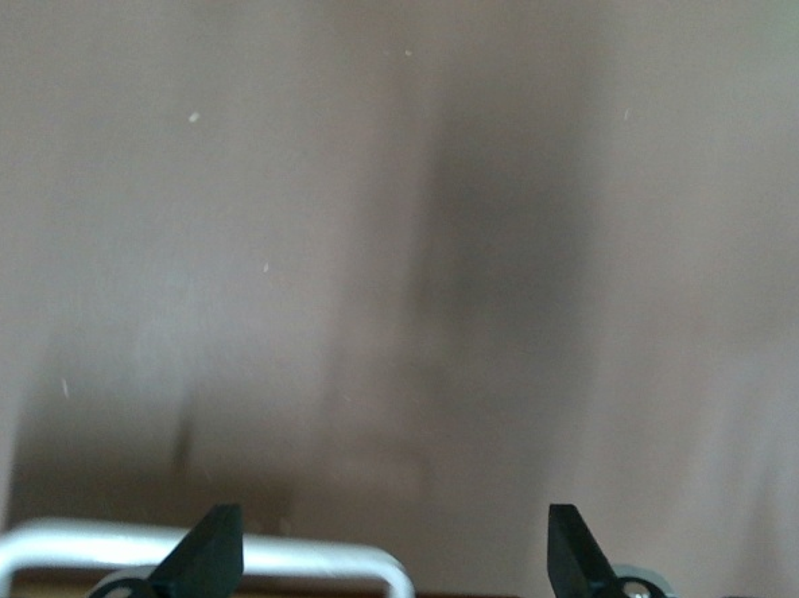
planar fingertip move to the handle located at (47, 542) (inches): left: 5.5, down: 1.0
